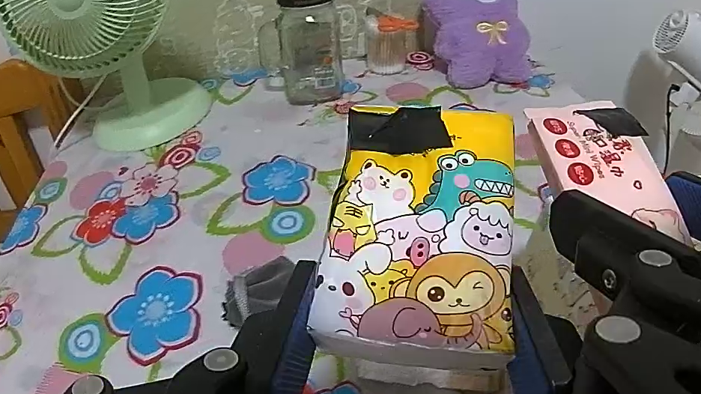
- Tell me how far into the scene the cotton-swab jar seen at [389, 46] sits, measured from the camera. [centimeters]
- ~62.7cm
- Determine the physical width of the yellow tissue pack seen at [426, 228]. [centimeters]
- ~4.7cm
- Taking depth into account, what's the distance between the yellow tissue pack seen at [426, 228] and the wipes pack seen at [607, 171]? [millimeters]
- ~65mm
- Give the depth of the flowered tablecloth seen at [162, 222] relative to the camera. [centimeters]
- ~39.2cm
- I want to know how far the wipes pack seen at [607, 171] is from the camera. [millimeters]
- ~138mm
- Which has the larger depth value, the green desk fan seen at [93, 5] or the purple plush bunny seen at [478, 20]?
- the purple plush bunny
